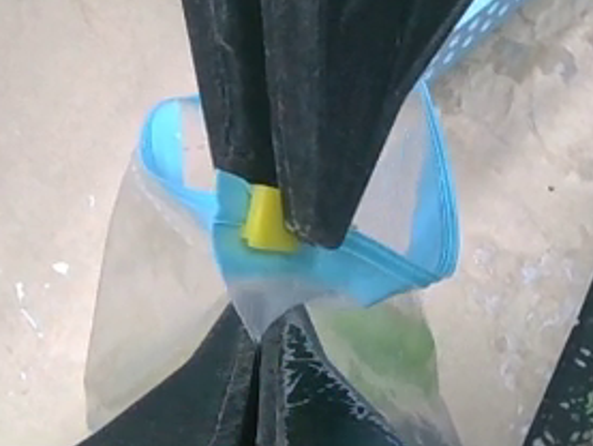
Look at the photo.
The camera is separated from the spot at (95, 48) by forty-six centimetres.
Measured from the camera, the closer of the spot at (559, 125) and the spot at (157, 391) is the spot at (157, 391).
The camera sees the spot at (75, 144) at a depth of forty-four centimetres.
